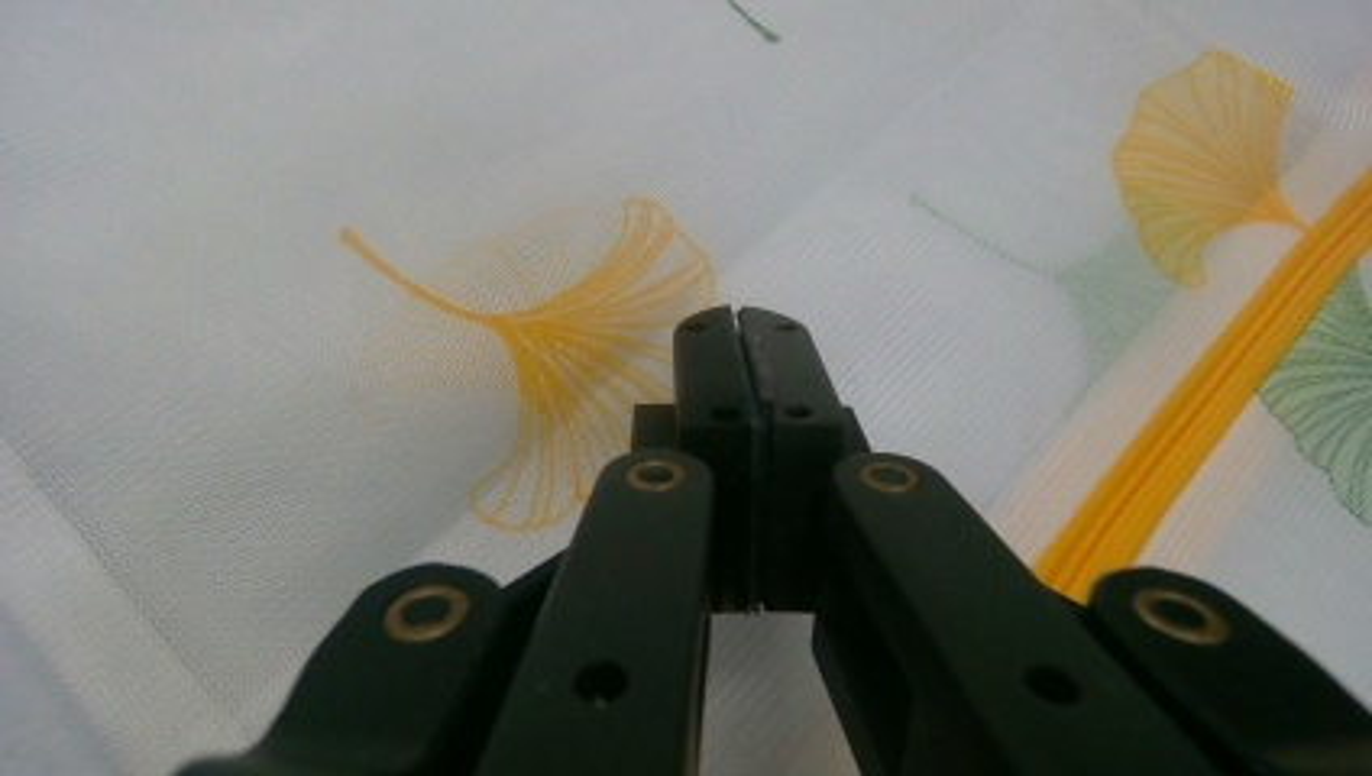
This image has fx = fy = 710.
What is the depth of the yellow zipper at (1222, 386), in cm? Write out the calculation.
True span ≈ 1.1 cm
Edges: (1194, 365), (1245, 404)
Span in the image = √((1245 − 1194)² + (404 − 365)²) = 64 px
Distance from the camera = focal length × true span ÷ span in the image = 710 × 1.1 ÷ 64 = 12.2 cm
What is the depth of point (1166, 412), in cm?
12.3
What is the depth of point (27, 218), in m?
0.118
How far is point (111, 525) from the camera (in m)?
0.102
